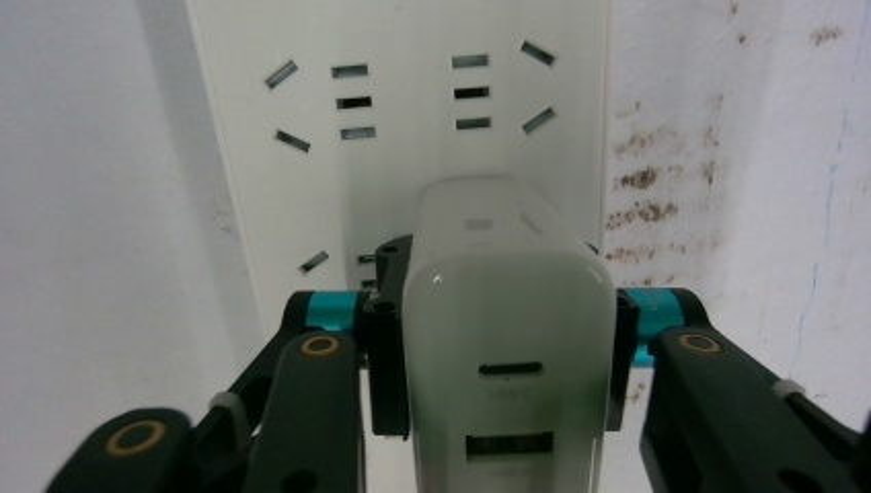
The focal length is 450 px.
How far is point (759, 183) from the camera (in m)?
0.134
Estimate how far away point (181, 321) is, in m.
0.142
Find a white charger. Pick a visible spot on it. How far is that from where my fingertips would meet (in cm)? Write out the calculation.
Where the fingertips would meet: at (470, 272), depth ≈ 11.2 cm
White charger: at (510, 305), depth ≈ 6.2 cm
Ahead = object depth - fingertip depth = 6.2 - 11.2 = -5.0 cm
Right of the fingertips ≈ 0.2 cm
Down from the fingertips ≈ 0.2 cm
Straight-line distance = sqrt(ahead^2 + right^2 + down^2) = sqrt((-5.0)^2 + 0.2^2 + 0.2^2) = 5.0 cm
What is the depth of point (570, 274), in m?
0.061
